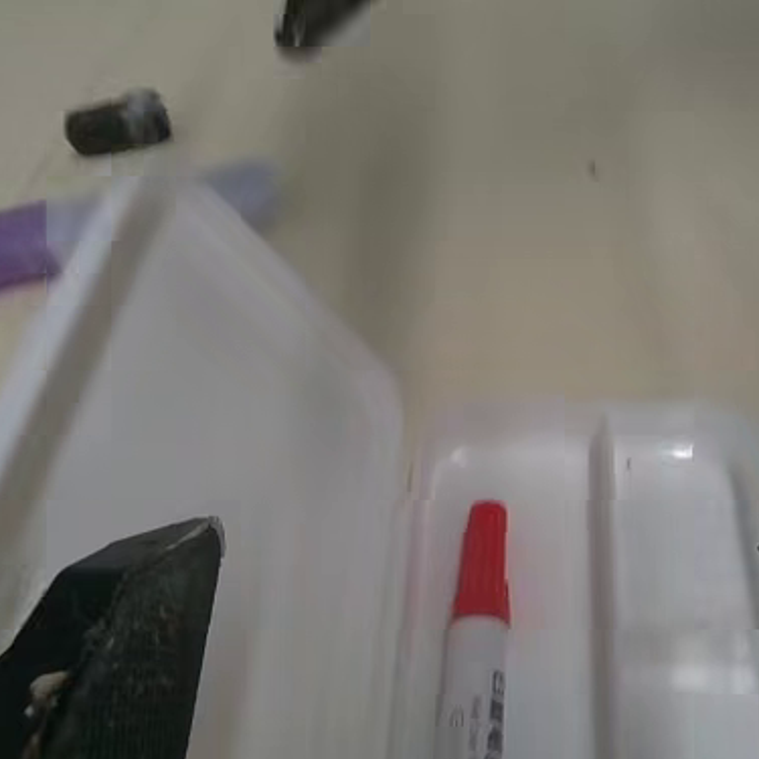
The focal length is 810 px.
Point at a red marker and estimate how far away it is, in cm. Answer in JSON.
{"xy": [472, 691], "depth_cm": 19.7}
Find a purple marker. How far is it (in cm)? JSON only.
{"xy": [15, 245], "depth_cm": 31.7}
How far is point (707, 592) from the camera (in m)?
0.207
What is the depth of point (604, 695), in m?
0.195
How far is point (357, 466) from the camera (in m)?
0.216
